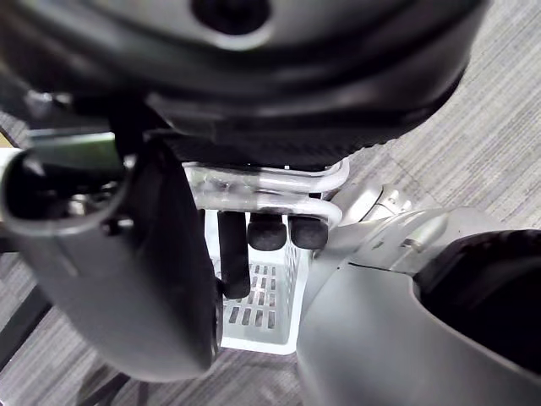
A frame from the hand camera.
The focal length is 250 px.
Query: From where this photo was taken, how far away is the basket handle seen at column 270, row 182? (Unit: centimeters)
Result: Around 9.3 centimeters.
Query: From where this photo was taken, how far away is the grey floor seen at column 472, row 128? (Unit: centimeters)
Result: Around 57.8 centimeters.
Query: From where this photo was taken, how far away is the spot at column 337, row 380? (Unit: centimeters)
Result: Around 12.2 centimeters.
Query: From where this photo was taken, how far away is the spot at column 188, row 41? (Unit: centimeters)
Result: Around 4.1 centimeters.
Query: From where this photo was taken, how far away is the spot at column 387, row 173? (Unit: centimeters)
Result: Around 61.2 centimeters.
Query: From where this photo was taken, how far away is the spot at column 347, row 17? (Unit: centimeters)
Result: Around 4.0 centimeters.
